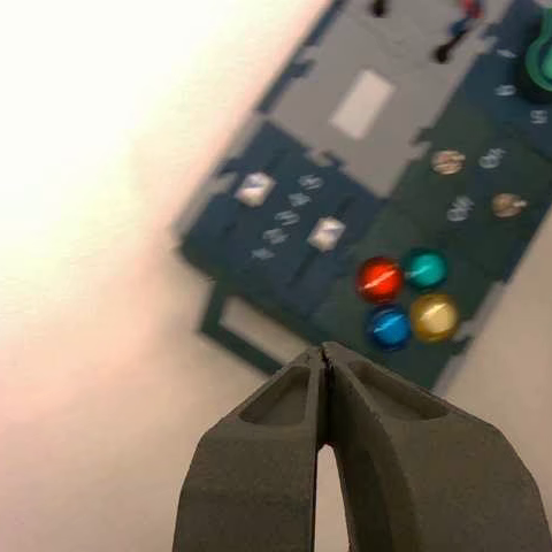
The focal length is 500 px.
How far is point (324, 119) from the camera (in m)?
0.342
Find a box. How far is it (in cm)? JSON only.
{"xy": [375, 106], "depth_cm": 34.8}
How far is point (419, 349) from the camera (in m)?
0.342
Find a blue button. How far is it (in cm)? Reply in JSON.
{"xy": [389, 328], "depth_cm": 32.9}
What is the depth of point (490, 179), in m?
0.357
